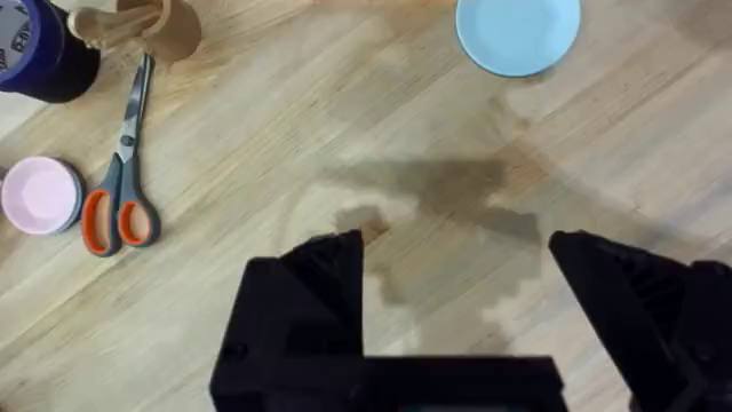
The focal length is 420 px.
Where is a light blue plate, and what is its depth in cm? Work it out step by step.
Position in the image: (517, 31)
Edge pixels: (459, 38), (574, 38)
Size in pixels = 574 - 459 = 115 px
Physical size ≈ 10.6 cm
Depth = focal length × physical size / size in pixels = 420 × 10.6 / 115 = 38.7 cm
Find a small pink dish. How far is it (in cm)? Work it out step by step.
Position in the image: (40, 195)
Edge pixels: (42, 156), (42, 235)
Size in pixels = 235 - 156 = 79 px
Physical size ≈ 8.0 cm
Depth = focal length × physical size / size in pixels = 420 × 8.0 / 79 = 42.5 cm
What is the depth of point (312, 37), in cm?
41.9
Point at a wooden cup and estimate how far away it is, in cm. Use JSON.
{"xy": [150, 24], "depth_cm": 37.9}
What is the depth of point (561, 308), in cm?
39.5
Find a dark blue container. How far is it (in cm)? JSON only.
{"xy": [34, 52], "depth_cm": 36.5}
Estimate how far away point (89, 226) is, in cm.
42.3
